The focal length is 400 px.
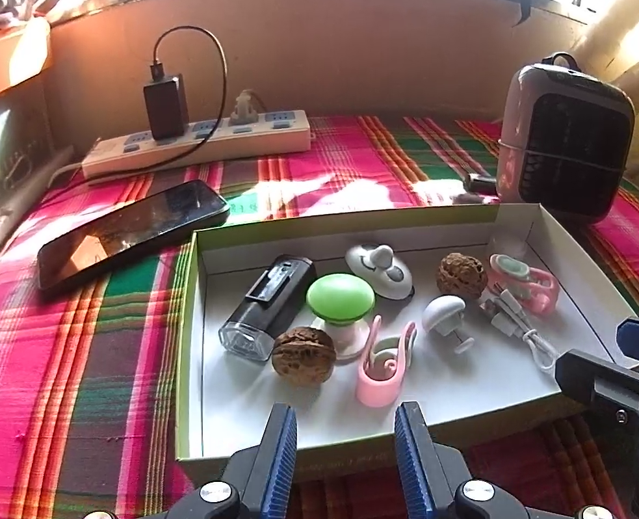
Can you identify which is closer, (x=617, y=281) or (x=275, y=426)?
(x=275, y=426)

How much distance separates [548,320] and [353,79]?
42.7 cm

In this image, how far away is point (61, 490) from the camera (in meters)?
0.139

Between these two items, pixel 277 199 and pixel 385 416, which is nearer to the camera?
pixel 385 416

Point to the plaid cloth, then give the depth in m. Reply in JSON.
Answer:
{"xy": [39, 391], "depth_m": 0.184}

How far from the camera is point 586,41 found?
413 mm

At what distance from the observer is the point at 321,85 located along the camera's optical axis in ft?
1.713

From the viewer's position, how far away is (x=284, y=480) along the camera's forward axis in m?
0.087

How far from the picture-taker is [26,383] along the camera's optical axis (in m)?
0.188

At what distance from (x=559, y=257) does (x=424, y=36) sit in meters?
0.392

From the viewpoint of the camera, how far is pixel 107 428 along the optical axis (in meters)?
0.168

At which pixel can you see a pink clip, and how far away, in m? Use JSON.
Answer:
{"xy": [384, 368], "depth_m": 0.180}

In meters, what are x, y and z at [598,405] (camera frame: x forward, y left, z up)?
(0.101, -0.091, -0.045)

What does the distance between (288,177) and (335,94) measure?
0.757ft

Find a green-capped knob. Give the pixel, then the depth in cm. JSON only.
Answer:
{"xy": [340, 297], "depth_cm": 19.2}

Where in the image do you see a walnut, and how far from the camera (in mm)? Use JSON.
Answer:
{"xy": [303, 356], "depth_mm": 177}

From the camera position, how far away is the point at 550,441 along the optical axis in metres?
0.157

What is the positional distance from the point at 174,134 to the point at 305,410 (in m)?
0.345

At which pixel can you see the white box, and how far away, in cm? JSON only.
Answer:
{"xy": [205, 364], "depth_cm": 19.7}

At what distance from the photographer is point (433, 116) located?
1.738 ft

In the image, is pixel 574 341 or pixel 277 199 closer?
pixel 574 341

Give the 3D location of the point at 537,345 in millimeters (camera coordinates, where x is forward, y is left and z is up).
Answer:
(203, -126, -47)

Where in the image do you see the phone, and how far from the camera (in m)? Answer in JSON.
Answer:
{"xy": [132, 234], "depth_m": 0.282}
